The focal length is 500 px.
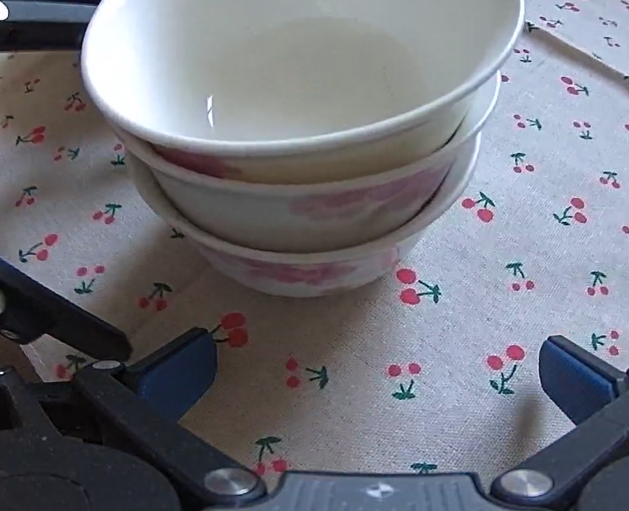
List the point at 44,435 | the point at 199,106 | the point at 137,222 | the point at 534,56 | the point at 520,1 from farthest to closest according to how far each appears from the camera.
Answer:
the point at 534,56 > the point at 137,222 > the point at 199,106 > the point at 520,1 > the point at 44,435

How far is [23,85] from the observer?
24.0 cm

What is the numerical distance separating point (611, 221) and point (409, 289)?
93mm

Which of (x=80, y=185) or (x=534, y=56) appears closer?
(x=80, y=185)

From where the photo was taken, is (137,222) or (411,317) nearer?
(411,317)

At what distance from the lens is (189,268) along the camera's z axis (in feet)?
0.570

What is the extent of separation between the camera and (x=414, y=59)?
0.141 metres

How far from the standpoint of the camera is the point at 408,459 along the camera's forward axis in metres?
0.137

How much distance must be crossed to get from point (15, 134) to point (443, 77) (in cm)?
20.8

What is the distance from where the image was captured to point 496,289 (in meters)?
0.167

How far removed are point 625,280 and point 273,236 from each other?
13.8cm

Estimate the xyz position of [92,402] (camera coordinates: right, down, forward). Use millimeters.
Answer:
(-41, 27, 82)

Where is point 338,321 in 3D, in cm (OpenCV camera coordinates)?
(0.8, 2.1, 16.3)

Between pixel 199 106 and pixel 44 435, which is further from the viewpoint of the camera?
pixel 199 106

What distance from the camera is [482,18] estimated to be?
11.5cm

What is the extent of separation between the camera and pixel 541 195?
18.8 cm

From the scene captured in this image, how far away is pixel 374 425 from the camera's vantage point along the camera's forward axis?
143mm

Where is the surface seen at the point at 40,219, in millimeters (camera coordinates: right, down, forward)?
(-115, -13, 187)

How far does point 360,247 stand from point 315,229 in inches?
0.59

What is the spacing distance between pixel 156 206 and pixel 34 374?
0.291 feet

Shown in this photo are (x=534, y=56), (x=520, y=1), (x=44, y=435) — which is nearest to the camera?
(x=44, y=435)

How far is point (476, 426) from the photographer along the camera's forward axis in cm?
14.1

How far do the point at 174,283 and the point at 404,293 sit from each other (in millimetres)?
79
